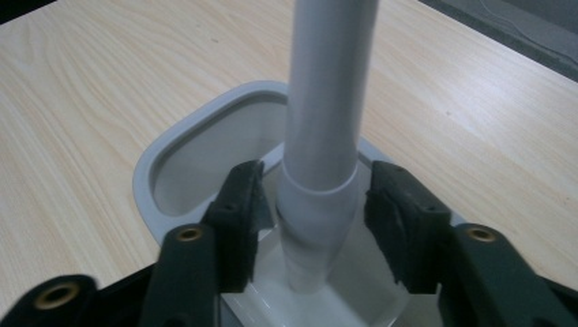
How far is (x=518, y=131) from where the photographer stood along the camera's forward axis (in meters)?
0.245

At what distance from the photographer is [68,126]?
253 mm

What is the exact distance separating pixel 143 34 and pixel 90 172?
6.30 inches

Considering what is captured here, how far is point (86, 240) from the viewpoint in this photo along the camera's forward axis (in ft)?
0.679

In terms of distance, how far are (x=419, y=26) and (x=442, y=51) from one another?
1.56 inches

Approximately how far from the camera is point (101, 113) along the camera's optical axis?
259 mm

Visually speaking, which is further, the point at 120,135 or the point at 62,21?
the point at 62,21

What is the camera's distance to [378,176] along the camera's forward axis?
0.090 meters

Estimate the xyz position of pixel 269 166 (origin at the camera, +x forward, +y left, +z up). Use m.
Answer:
(0.091, 0.006, -0.001)

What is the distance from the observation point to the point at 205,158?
129mm

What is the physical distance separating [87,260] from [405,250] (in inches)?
8.40

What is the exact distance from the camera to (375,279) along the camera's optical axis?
7.34 inches

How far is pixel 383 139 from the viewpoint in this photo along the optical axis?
0.243m

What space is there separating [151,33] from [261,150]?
0.804 ft

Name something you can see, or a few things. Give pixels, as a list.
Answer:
- pale grey round handle (327, 102)

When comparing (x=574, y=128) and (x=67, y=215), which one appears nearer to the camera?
(x=67, y=215)

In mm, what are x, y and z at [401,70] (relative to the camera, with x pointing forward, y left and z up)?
(279, -107, 88)

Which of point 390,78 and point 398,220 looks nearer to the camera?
point 398,220
